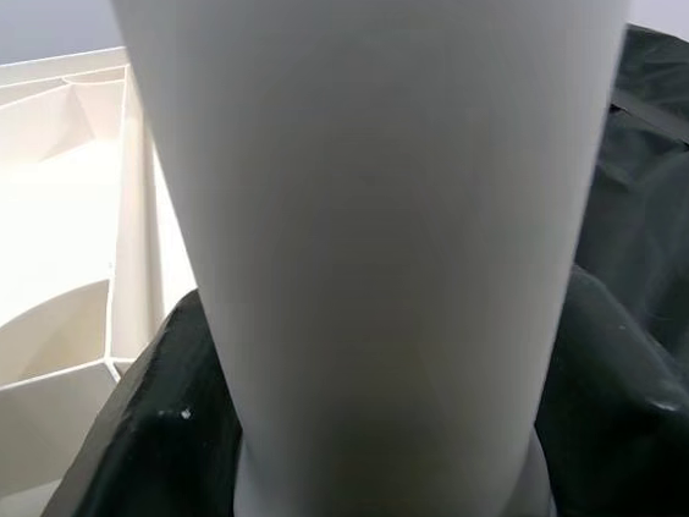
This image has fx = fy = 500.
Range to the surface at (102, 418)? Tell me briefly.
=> 6.1 cm or so.
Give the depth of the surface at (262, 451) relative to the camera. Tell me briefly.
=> 6.3 cm from the camera.
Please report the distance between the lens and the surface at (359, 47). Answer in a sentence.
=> I'd estimate 4.1 cm.
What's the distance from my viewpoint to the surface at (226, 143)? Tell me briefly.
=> Maybe 4.6 cm.
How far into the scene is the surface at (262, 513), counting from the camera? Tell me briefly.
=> Maybe 6.8 cm.
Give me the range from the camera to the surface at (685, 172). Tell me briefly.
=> About 25.1 cm.
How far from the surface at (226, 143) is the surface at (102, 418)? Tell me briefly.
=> Somewhere around 3.9 cm.
